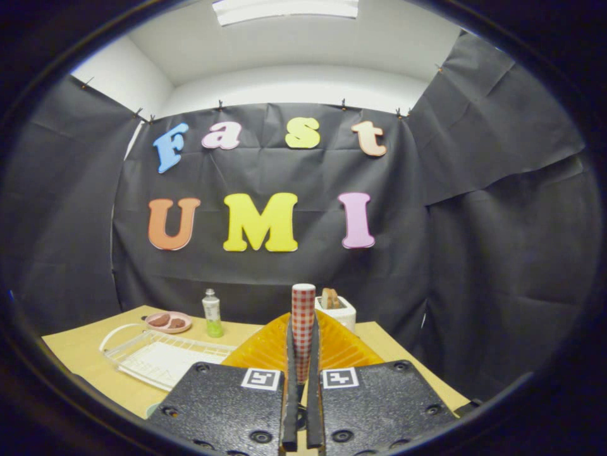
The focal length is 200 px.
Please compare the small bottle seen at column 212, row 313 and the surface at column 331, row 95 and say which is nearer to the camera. small bottle seen at column 212, row 313
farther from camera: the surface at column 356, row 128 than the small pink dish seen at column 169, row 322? Yes.
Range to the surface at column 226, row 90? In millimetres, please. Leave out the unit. 1079
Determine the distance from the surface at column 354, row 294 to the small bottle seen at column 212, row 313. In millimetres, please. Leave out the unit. 641
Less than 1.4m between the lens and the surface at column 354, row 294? Yes.
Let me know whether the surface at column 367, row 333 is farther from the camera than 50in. No.
